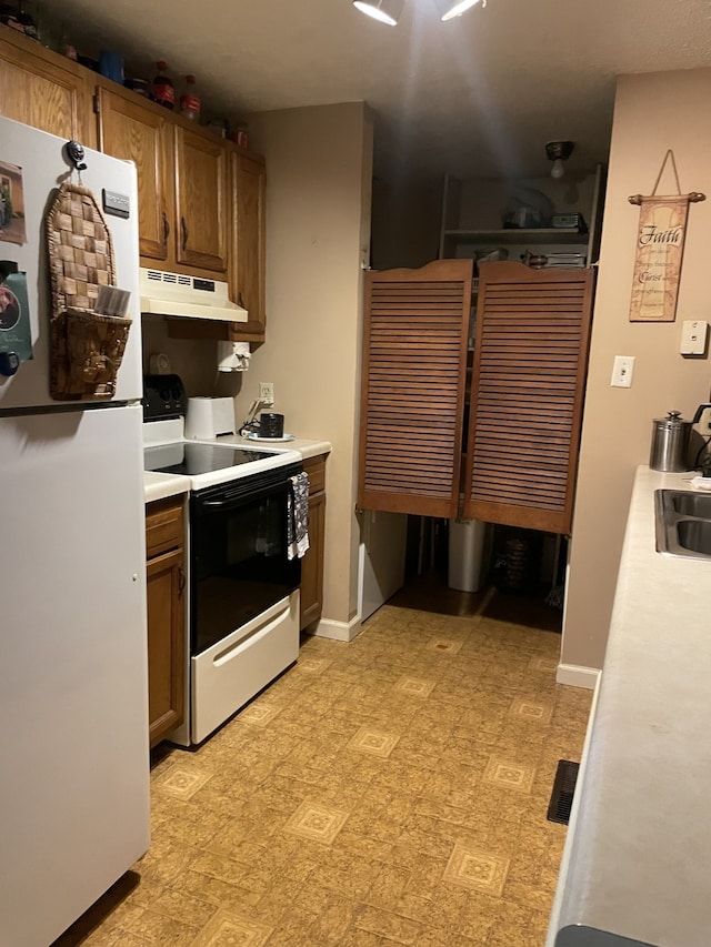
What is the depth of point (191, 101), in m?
2.578
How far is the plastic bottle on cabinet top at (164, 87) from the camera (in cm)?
243.8
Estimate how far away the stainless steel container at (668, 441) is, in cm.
246.5
